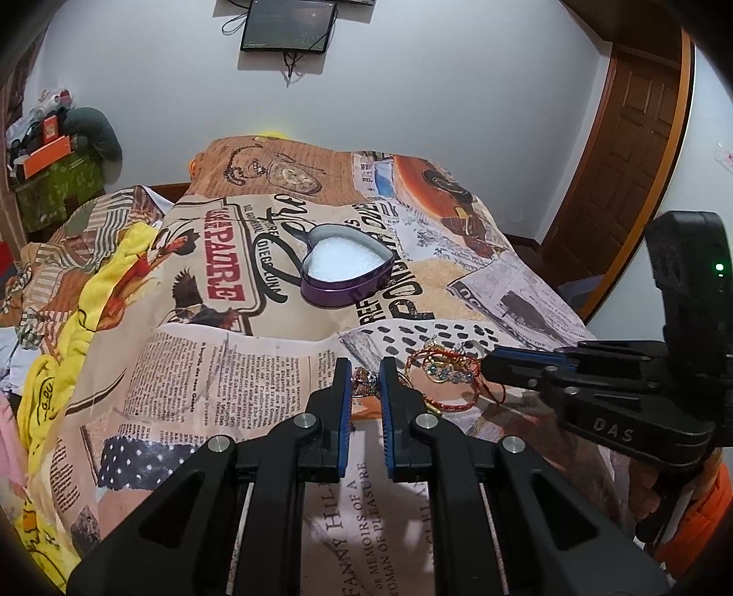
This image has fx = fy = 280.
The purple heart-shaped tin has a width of 9.4cm.
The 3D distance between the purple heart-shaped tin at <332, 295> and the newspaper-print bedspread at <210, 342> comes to 12.5cm.
